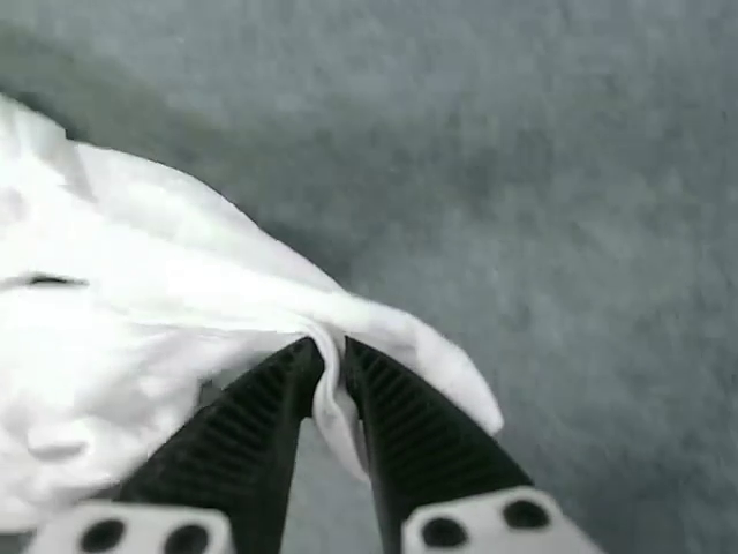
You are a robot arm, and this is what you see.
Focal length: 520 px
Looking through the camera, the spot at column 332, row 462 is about 27.4 cm away.
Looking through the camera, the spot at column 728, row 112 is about 21.9 cm away.
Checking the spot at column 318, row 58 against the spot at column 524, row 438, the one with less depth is the spot at column 318, row 58.
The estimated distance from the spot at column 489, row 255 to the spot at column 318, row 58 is 11.5 cm.
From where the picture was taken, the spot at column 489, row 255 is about 24.1 cm away.
